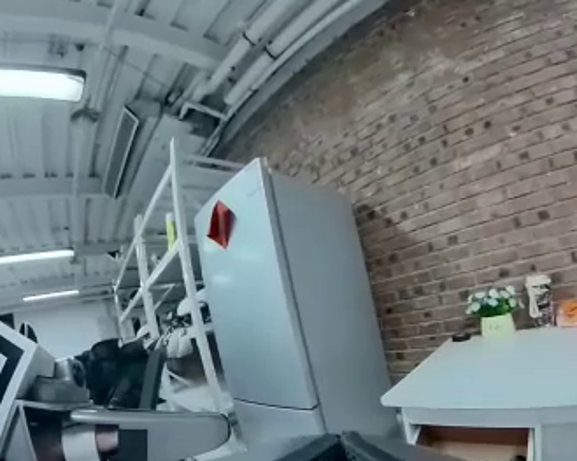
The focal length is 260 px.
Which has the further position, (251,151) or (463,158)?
(251,151)

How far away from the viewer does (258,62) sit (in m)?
1.562

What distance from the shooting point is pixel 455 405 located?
361mm

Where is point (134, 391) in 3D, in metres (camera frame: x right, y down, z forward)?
(-1.157, 1.059, 1.579)

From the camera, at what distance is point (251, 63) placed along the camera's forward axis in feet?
5.441

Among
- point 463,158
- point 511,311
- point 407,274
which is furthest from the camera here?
point 407,274

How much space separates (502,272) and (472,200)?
0.303 metres

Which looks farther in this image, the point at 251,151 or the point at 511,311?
the point at 251,151

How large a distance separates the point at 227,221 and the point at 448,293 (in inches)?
35.66

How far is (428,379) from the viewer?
531 millimetres

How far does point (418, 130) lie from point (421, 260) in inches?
22.72

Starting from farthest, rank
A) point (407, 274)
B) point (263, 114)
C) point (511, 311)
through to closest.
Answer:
point (263, 114), point (407, 274), point (511, 311)

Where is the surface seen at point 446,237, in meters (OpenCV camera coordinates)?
(0.628, 0.003, 0.959)

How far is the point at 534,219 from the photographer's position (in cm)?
71.5

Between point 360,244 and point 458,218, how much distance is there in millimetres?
446

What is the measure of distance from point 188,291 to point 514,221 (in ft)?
4.444

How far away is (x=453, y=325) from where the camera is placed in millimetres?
886

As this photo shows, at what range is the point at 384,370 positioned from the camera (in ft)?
3.272

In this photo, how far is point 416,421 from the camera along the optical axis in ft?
1.524

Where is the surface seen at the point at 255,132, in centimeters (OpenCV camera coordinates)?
(-25.2, -72.5, 201.9)

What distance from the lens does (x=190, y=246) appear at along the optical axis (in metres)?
1.298

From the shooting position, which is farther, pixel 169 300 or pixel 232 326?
pixel 169 300

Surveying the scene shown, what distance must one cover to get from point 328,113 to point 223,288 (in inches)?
43.46
